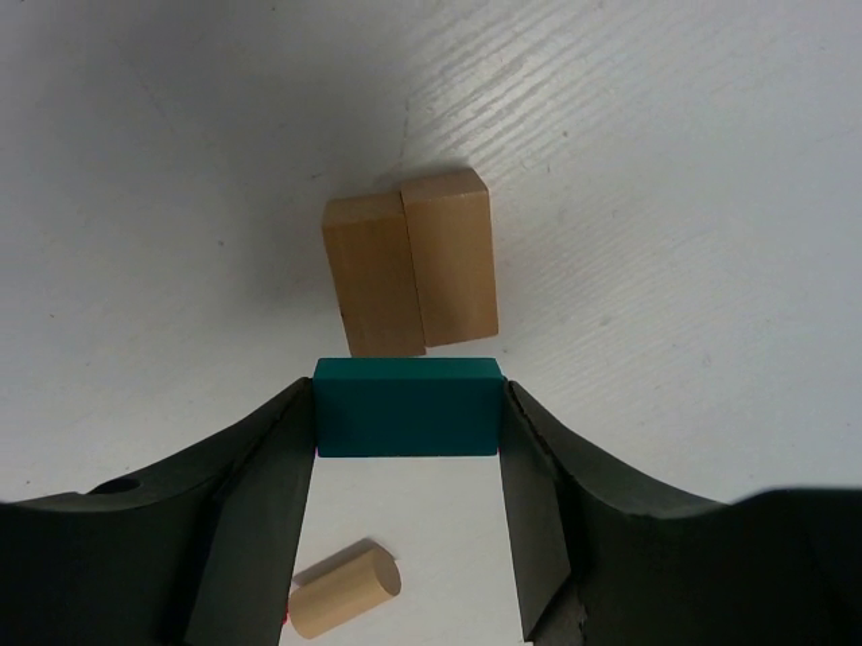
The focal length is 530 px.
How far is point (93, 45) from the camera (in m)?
0.141
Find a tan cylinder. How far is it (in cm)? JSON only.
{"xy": [367, 582], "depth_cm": 24.1}
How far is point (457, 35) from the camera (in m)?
0.151
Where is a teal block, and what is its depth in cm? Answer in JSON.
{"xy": [379, 407], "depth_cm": 13.8}
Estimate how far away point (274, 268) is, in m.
0.180
